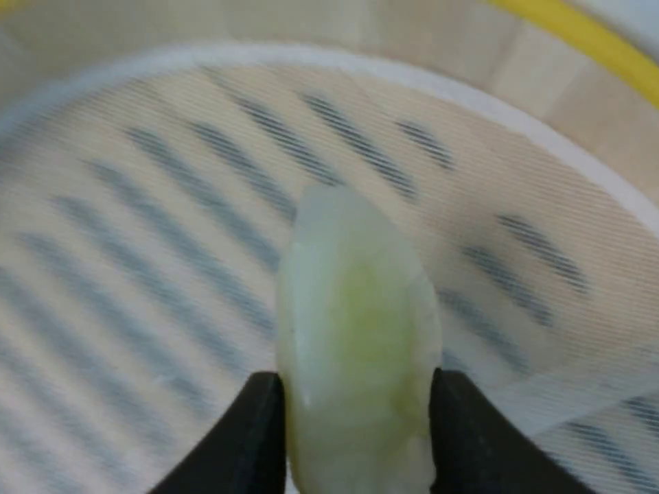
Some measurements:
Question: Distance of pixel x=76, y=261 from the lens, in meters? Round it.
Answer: 0.19

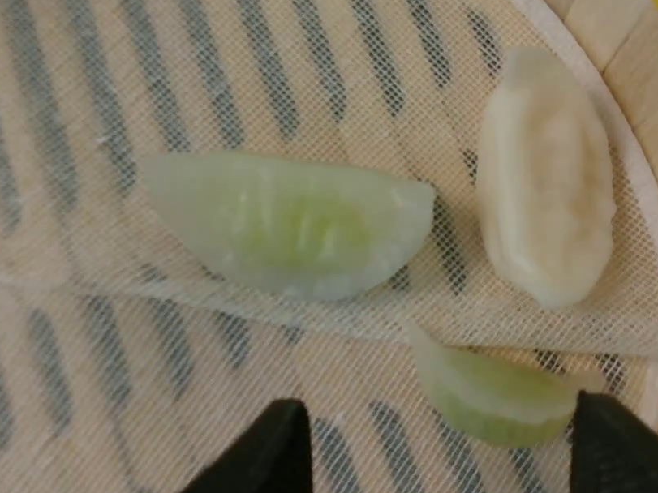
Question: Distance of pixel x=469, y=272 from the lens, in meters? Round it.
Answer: 0.19

